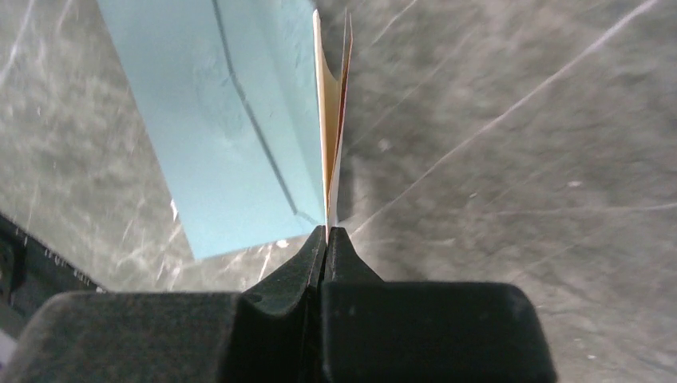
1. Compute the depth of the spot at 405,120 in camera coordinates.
19.2 cm
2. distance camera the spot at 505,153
17.9 cm
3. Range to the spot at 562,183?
17.4 cm
